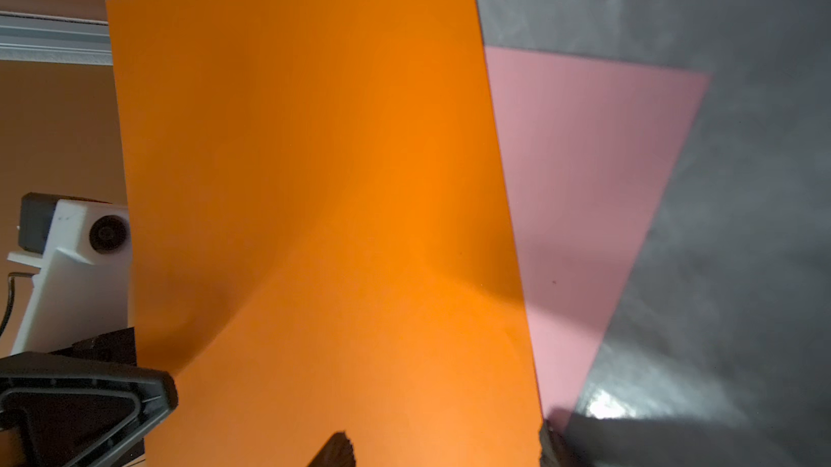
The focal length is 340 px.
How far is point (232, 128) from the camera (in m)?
0.152
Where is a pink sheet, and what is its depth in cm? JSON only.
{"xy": [594, 121], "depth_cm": 6.9}
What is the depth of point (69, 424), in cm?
14.7
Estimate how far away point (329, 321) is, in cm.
14.2
